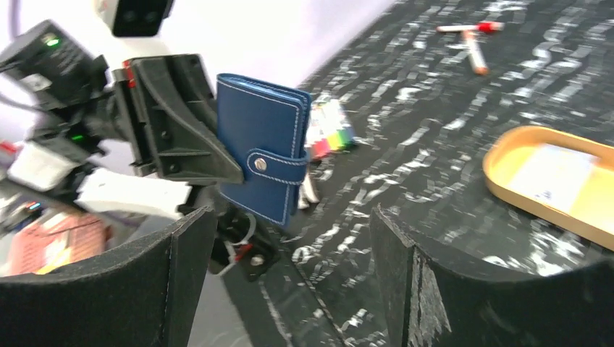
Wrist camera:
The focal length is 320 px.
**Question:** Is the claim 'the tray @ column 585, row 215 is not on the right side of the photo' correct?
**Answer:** no

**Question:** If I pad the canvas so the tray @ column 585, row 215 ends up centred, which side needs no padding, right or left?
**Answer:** left

